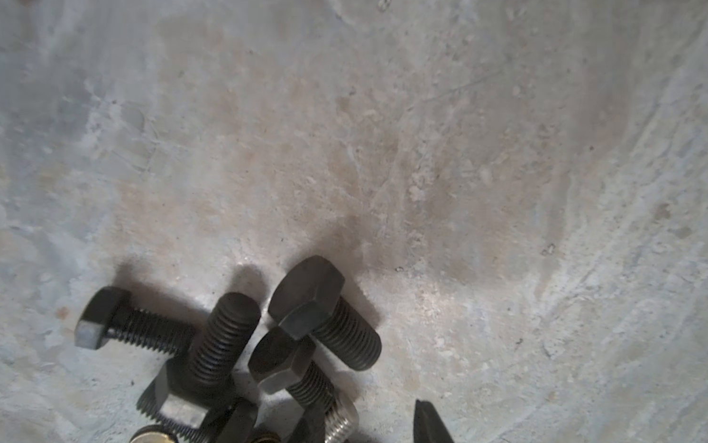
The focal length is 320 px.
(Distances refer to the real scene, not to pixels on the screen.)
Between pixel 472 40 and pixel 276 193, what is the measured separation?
0.074 m

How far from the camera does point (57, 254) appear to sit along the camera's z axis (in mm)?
114

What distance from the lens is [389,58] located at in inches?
3.78

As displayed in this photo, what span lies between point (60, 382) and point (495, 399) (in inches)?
7.15

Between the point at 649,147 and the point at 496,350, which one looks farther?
the point at 496,350

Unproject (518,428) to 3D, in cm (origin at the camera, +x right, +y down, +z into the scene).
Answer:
(7.7, 9.1, 14.1)

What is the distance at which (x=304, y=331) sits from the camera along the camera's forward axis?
0.314 feet

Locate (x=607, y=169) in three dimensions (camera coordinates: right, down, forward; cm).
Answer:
(8.7, -1.6, 10.6)

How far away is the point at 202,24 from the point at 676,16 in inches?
5.38

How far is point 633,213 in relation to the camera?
11.0 centimetres

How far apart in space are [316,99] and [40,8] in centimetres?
7.5

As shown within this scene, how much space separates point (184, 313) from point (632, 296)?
0.574ft

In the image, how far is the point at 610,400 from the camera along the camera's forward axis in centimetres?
13.6

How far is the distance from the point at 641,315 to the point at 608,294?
0.020 metres

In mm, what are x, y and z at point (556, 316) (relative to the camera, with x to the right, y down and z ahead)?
(82, 36, 123)

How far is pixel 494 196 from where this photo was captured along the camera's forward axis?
0.355 ft

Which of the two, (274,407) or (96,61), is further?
(274,407)

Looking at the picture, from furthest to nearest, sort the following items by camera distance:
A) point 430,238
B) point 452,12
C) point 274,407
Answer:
point 274,407 > point 430,238 > point 452,12

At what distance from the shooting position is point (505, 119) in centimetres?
10.1

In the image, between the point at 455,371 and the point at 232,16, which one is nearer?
the point at 232,16

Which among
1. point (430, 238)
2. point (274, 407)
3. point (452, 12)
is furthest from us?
point (274, 407)

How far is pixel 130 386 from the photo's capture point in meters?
0.132

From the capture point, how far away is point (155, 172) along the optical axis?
10.5cm
